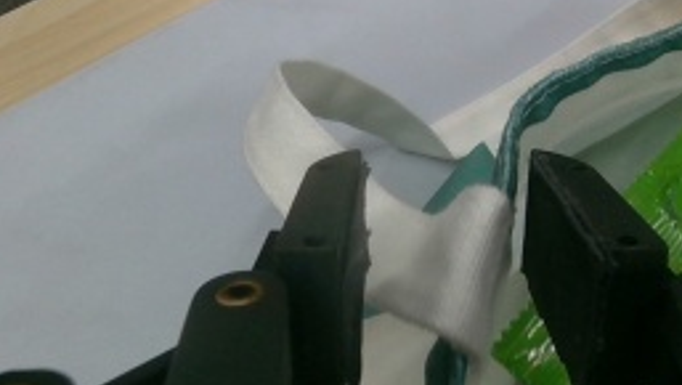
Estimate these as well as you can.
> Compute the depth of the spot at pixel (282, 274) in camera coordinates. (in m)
around 0.077 m
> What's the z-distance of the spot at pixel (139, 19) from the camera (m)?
around 0.316 m
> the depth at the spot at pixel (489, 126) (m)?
around 0.262 m
